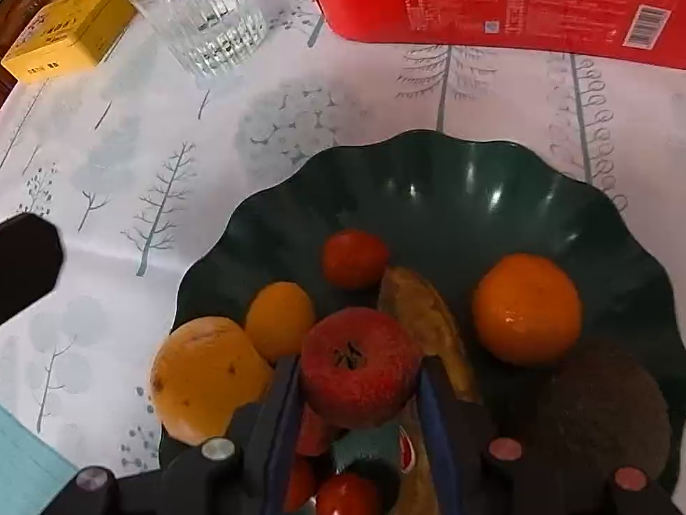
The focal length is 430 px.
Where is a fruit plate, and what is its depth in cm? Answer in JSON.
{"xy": [453, 206], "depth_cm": 19.8}
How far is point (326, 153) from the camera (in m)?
0.205
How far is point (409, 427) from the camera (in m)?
0.146
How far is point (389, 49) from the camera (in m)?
0.263
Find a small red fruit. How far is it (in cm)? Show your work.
Location: (359, 363)
Endpoints: (343, 428), (372, 309)
Span in the image = √((372 - 343)² + (428 - 309)²) = 122 px
Physical span ≈ 3.3 cm
Distance = focal length × physical span / span in the image = 430 × 3.3 / 122 = 11.6 cm
